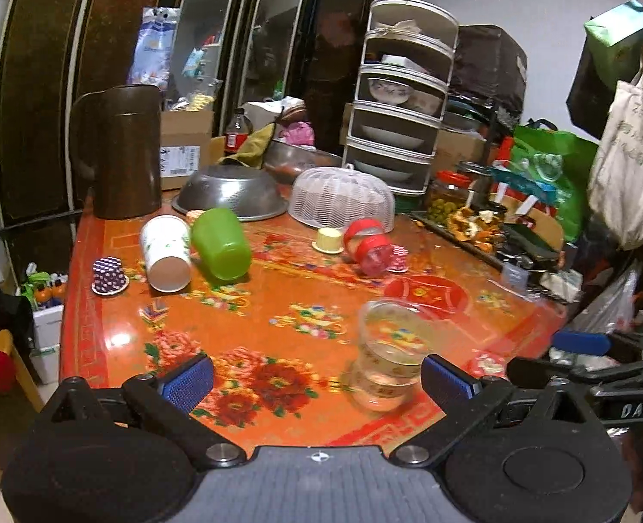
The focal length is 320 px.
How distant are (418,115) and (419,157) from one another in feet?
0.363

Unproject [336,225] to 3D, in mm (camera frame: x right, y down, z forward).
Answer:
(28, -66, 588)

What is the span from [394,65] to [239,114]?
0.416 meters

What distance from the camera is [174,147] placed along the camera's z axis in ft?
2.161

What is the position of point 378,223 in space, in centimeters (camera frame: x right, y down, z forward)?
(8.6, -5.7, 47.6)

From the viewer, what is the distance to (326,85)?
1332 mm

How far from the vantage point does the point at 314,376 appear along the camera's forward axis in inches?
10.94

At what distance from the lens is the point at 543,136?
2.797 feet

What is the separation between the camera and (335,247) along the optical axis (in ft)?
1.664

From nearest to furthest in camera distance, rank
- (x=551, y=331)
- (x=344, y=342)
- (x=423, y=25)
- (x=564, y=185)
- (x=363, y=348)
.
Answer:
(x=363, y=348) → (x=344, y=342) → (x=551, y=331) → (x=423, y=25) → (x=564, y=185)

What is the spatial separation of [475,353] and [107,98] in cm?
69.8

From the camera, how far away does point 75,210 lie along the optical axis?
919 millimetres

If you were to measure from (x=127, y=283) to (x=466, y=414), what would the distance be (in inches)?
15.13

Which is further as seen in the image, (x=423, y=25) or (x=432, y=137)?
(x=432, y=137)

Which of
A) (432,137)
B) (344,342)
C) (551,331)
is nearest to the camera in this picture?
(344,342)

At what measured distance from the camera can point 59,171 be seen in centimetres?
83.0

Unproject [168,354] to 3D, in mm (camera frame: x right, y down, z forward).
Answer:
(-143, 84, 264)

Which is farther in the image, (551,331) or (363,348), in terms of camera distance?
(551,331)

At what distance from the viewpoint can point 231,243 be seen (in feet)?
1.201

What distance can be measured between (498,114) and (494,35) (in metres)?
0.329

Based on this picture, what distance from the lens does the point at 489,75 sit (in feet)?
3.000

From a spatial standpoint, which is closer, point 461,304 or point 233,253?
point 233,253

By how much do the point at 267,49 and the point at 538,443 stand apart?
4.700 feet
